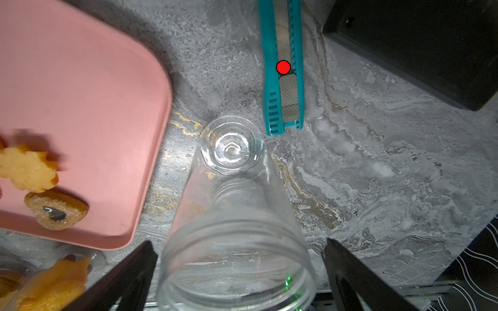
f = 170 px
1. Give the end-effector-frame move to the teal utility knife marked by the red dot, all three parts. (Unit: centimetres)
3.1 right, then 8.2 up, then 8.4 forward
